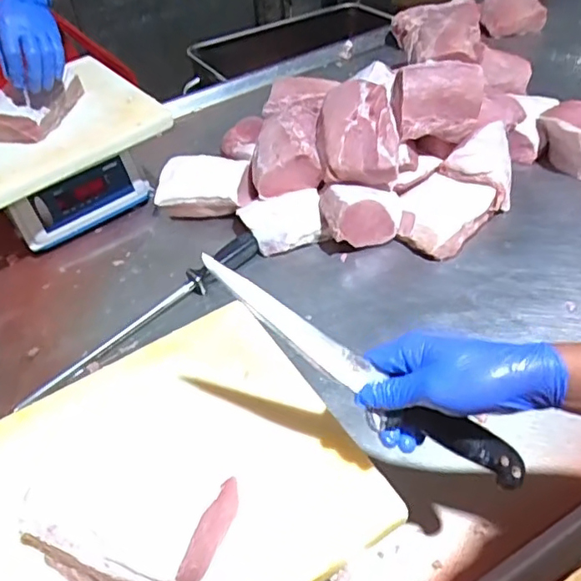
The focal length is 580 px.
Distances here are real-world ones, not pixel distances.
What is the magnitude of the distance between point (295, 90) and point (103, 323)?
68.0 cm

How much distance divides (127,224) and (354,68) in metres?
0.722

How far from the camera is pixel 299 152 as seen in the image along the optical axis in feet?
3.039

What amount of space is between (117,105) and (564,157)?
77.1 centimetres

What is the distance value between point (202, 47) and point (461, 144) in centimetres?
133.4

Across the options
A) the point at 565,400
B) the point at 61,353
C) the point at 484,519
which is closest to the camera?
the point at 565,400

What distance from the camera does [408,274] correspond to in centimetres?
88.8

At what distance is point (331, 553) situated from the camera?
509 mm

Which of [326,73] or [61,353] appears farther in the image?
[326,73]

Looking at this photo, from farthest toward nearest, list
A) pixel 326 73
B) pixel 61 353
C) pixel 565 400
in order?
1. pixel 326 73
2. pixel 61 353
3. pixel 565 400

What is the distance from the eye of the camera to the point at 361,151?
890mm

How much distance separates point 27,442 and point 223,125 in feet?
3.099

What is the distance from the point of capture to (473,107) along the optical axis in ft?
3.009

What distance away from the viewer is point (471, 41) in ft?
3.968

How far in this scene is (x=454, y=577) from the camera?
57.4 cm

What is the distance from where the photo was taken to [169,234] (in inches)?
40.56

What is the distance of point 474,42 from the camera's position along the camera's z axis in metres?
1.215

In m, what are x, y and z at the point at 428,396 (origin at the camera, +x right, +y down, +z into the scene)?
(0.100, 0.077, 0.419)

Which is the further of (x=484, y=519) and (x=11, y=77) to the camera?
(x=11, y=77)

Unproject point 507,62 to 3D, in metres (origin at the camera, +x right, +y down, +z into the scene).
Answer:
(0.444, -0.468, 1.188)

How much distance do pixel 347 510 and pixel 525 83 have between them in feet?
3.300

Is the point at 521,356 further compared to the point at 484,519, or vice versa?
the point at 484,519

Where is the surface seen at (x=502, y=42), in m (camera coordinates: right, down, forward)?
(0.532, -0.619, 1.451)
